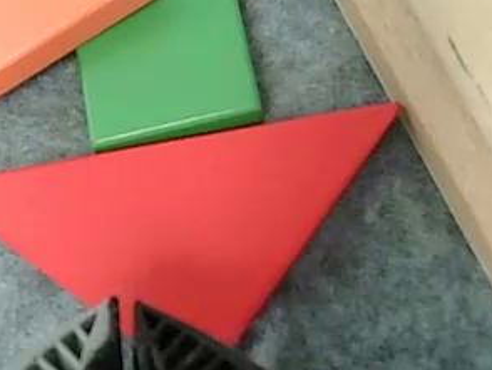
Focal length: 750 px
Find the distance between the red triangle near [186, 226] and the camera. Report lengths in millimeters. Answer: It's about 148 millimeters away.
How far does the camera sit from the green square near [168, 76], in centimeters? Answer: 16.0 centimeters, roughly.
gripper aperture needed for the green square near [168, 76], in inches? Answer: Approximately 1.4 inches.
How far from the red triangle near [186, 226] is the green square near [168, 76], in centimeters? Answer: Somewhere around 3.4 centimeters.
